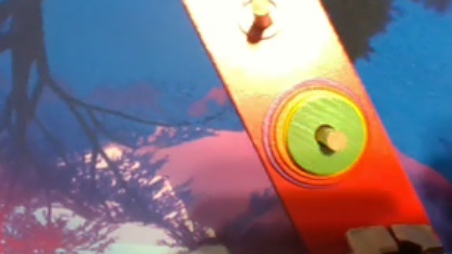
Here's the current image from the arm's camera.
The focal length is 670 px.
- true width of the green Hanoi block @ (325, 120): 0.033 m
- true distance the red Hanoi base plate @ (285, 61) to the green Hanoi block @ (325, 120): 0.048 m
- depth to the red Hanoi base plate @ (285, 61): 0.319 m
